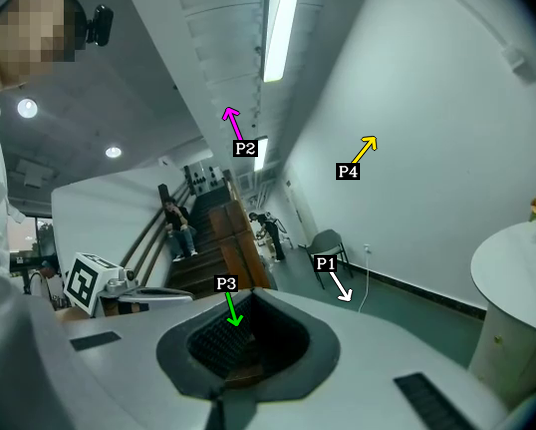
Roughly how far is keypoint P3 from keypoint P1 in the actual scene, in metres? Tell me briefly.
Roughly 1.87 m in a straight line.
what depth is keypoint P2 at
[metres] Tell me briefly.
Somewhere near 1.68 m.
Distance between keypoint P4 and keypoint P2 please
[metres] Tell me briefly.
approx 1.69 m
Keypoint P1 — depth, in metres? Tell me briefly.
Keypoint P1 sits about 1.47 m away.
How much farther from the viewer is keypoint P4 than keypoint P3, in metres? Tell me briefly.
Approximately 1.00 m.
